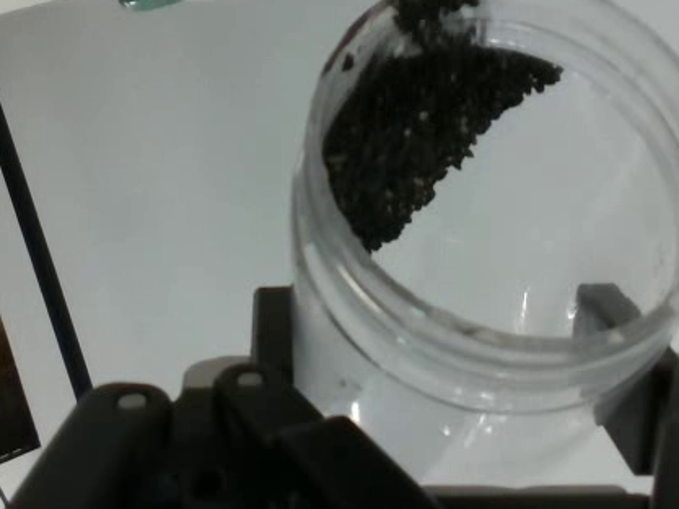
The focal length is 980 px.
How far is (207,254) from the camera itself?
109.8cm

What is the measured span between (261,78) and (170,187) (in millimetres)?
158

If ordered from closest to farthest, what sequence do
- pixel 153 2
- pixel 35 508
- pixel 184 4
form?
pixel 35 508 → pixel 153 2 → pixel 184 4

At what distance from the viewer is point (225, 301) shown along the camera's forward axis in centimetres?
110.7

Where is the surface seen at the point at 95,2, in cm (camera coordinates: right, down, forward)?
(-26.5, -27.5, 105.1)

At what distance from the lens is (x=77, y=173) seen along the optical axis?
3.529ft

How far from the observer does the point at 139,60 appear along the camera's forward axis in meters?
1.064

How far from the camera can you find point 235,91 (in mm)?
1076

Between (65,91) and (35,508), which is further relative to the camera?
(65,91)

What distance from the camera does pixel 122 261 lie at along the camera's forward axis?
109.2 cm

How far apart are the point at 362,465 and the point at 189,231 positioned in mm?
996

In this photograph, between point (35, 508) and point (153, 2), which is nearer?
point (35, 508)

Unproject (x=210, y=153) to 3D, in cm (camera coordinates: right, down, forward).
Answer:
(-14.3, -11.2, 108.3)

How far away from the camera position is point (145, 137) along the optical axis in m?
1.076

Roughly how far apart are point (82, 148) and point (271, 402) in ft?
3.230

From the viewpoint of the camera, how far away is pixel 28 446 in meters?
1.710

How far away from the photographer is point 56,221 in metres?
1.081

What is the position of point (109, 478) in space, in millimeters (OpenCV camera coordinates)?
(-28, 27, 120)

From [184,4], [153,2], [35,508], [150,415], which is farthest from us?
[184,4]

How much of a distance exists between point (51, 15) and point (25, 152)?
152 mm

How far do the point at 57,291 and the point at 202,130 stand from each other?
0.282m

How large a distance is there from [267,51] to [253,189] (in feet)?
0.505

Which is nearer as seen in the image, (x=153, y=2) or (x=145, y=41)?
(x=153, y=2)
